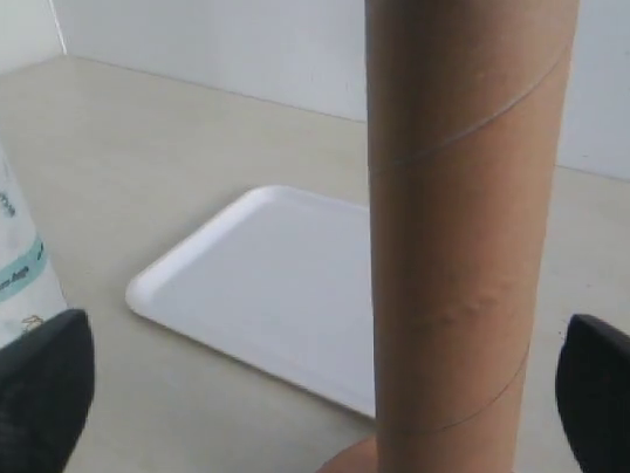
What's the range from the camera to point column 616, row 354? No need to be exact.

10 cm

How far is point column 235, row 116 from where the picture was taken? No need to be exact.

75 cm

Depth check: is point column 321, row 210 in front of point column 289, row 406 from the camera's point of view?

No

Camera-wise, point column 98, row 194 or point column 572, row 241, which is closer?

Point column 572, row 241

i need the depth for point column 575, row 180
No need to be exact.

56 cm

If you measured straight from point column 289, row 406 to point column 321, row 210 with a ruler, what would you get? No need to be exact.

22 cm

